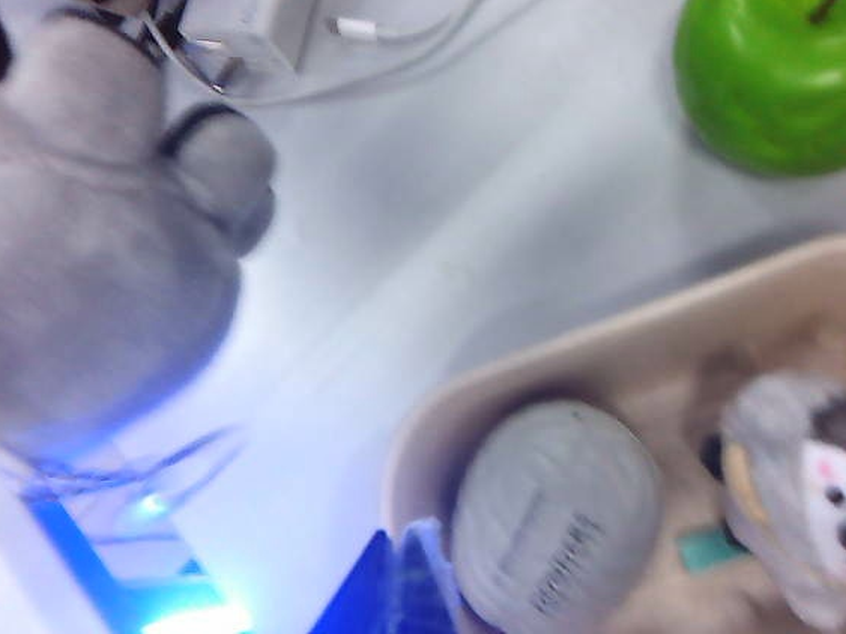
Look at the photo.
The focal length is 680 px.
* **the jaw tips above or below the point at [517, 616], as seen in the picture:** above
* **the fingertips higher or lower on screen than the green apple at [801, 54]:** lower
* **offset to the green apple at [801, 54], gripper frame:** right 4.0 inches; up 1.3 inches; forward 5.3 inches
